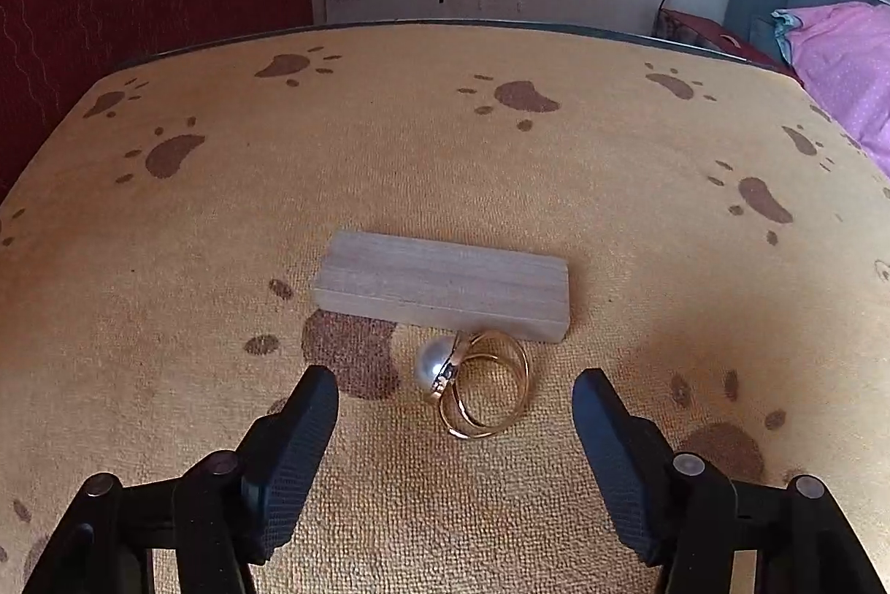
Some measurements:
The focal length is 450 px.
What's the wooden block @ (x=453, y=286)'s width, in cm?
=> around 3.1cm
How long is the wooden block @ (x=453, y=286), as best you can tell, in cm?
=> around 8.9cm
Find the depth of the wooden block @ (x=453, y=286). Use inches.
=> around 6.1in
